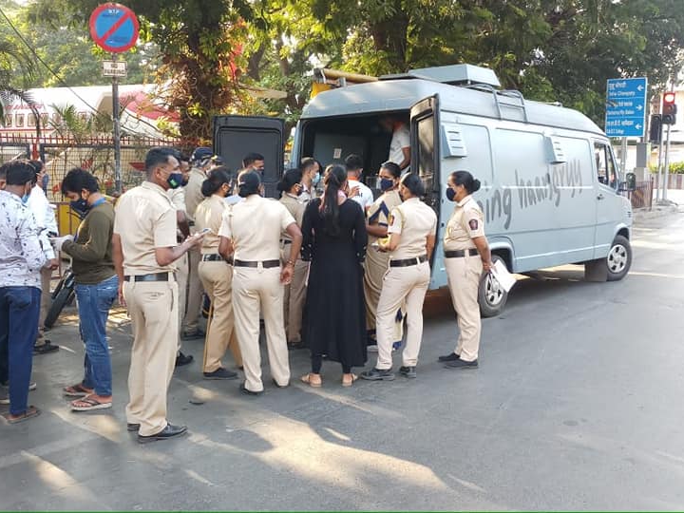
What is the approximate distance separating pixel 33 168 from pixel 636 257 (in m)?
11.8

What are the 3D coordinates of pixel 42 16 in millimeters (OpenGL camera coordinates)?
(-4727, 3784, -11428)

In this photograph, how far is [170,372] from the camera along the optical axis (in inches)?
188

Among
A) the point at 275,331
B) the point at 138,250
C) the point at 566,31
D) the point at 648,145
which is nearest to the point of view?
the point at 138,250

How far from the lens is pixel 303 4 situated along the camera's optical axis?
505 inches

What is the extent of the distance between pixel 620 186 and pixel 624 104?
854cm

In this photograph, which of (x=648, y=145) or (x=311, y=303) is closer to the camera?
(x=311, y=303)

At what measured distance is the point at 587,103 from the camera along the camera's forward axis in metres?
16.6

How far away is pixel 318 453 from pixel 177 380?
6.56 ft

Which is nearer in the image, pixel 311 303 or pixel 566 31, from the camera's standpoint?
pixel 311 303

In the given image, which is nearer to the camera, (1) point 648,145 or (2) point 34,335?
(2) point 34,335

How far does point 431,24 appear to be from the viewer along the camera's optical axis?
12.6 meters

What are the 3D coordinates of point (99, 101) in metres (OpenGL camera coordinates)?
(-6.16, 3.94, -18.47)

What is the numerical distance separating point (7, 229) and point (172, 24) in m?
6.78

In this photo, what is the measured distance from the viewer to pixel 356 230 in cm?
583

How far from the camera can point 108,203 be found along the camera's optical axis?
5186 mm

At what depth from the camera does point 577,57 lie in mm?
16351

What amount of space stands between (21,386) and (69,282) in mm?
2833

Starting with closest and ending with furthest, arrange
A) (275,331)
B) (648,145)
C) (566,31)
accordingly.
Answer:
(275,331), (566,31), (648,145)

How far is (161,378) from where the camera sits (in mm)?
4657

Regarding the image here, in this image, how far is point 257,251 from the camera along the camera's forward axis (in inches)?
218

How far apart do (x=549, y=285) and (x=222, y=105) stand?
224 inches

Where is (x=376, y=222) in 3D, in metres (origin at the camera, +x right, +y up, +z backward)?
(0.30, 0.30, -6.50)
